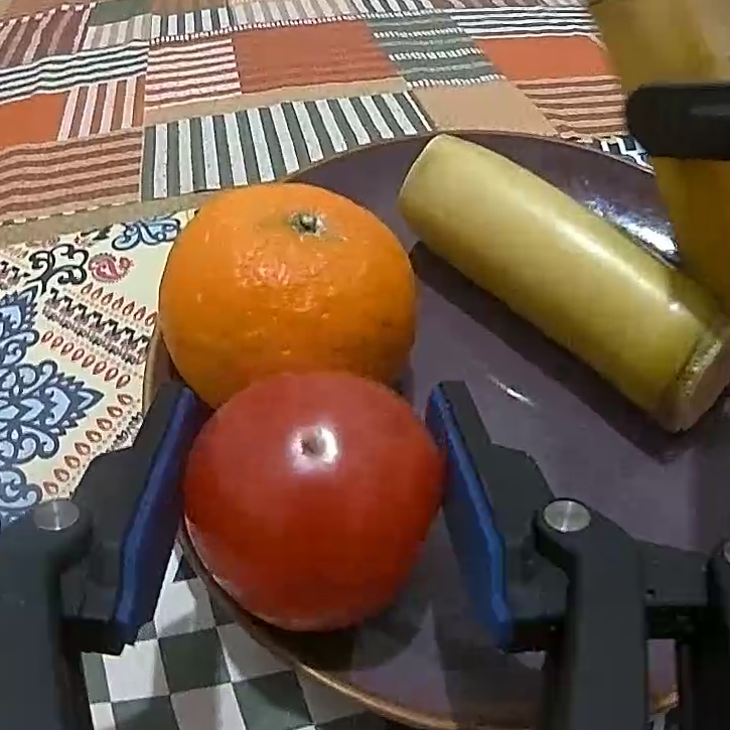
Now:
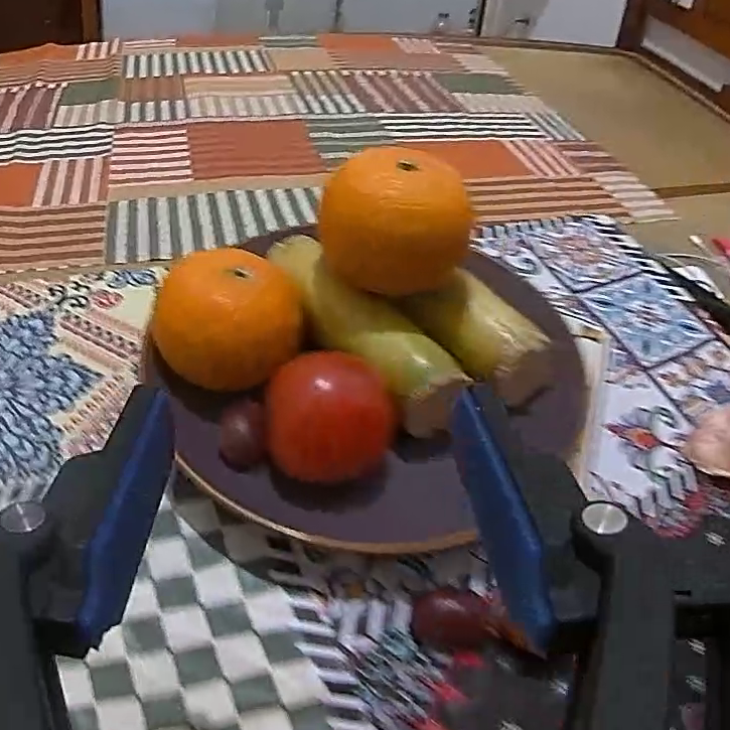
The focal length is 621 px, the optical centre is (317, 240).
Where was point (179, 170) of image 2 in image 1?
[225, 84]
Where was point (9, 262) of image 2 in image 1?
[31, 208]
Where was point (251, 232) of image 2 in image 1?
[313, 150]
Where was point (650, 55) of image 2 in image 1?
out of view
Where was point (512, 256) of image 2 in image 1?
hidden
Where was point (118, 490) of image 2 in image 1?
on the gripper
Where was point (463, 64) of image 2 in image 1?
out of view
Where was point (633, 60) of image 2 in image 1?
out of view
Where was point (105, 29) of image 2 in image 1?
out of view
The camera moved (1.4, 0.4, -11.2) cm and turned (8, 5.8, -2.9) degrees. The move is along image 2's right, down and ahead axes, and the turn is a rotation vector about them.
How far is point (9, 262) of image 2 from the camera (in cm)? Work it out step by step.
In image 1: (31, 208)
Lens distortion: too large to triangulate
Estimated depth ≈ 62.4 cm
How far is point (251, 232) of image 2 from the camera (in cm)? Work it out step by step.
In image 1: (313, 150)
Lens distortion: small
Corrected for the turn = (313, 150) rotated by (-8, -5.8, 2.9) degrees = (253, 235)
Disparity in y = 235 − 232 = 3 px, too small to triangulate
Estimated depth ≈ 70.1 cm
